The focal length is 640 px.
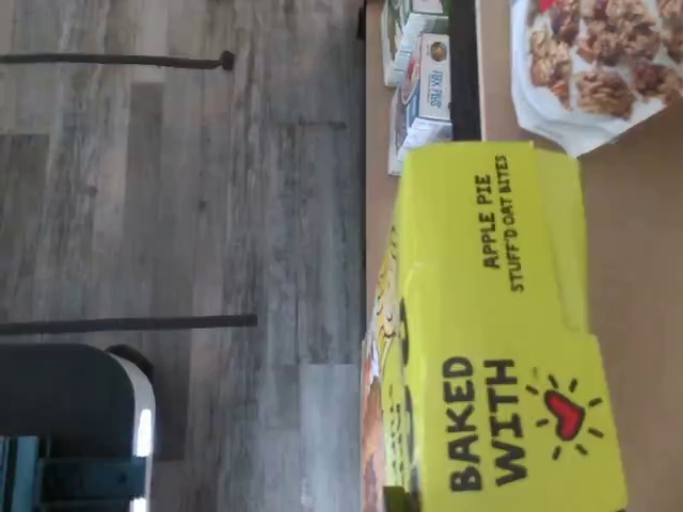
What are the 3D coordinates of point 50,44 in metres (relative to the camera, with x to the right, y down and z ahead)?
(-0.531, -0.395, 1.146)

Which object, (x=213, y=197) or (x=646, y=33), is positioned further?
(x=213, y=197)

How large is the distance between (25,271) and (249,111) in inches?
17.86

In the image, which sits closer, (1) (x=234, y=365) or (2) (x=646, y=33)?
(2) (x=646, y=33)

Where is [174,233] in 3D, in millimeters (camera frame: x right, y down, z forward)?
(-292, -58, 1069)

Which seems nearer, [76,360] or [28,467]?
[28,467]

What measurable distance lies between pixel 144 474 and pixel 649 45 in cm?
57.6

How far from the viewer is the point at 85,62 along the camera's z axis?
44.98 inches

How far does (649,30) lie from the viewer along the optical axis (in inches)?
10.15

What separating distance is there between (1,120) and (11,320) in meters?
0.351

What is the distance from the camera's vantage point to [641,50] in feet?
0.871

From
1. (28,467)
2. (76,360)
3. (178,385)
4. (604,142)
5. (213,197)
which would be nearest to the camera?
(604,142)

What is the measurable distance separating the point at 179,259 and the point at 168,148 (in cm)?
20.0

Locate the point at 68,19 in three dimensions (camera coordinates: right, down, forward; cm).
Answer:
(-50.6, -44.5, 116.2)

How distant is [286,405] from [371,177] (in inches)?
15.33

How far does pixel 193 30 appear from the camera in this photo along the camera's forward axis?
46.11 inches

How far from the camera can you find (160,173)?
3.591 feet

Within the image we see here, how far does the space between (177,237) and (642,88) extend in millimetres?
889

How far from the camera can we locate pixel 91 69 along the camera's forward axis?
1139 mm

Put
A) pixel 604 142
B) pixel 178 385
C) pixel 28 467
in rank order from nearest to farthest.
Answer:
1. pixel 604 142
2. pixel 28 467
3. pixel 178 385

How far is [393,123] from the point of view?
3.339 ft

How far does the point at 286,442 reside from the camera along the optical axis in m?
0.996

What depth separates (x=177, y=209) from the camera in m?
1.080
